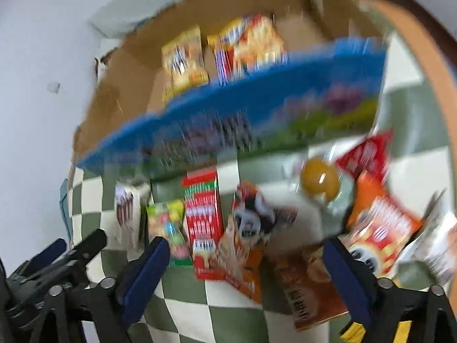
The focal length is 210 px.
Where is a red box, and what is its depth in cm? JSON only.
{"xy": [202, 218], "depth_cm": 23.8}
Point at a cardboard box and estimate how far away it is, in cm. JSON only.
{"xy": [118, 94], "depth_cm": 28.6}
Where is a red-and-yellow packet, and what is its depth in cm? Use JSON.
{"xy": [250, 42], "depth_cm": 21.7}
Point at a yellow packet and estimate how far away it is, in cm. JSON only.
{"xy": [184, 58], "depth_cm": 27.2}
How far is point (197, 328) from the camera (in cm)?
22.7
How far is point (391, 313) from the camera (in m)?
0.046
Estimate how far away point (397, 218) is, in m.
0.131
